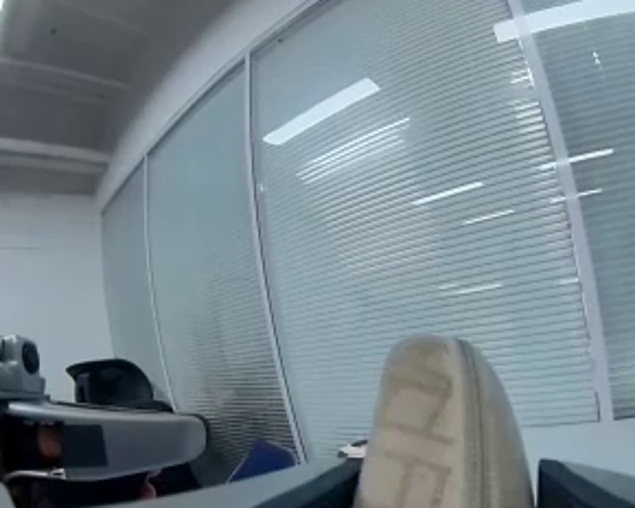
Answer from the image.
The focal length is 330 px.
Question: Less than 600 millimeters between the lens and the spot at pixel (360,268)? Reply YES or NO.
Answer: NO

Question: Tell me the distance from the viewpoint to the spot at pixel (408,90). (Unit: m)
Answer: 0.955

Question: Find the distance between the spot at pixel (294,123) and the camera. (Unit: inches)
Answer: 50.3

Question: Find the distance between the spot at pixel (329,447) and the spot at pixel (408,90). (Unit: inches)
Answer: 48.9

